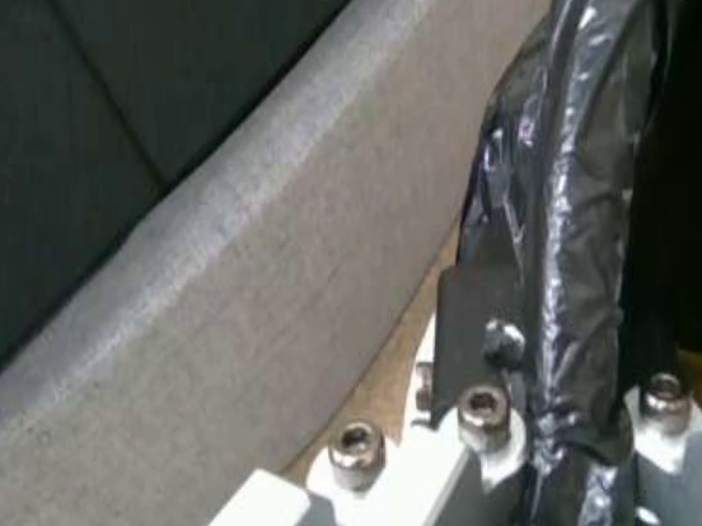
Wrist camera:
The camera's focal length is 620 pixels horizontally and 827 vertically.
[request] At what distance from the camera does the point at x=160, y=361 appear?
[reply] 13.8 in.
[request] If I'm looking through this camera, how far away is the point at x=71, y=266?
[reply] 12.9 in.
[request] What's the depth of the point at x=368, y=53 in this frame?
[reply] 14.9 in.
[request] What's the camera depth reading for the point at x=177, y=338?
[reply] 13.8 in.
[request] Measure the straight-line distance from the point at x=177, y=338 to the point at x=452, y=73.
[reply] 9.0 in.
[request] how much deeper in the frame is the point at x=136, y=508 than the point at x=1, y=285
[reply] 3.5 in.
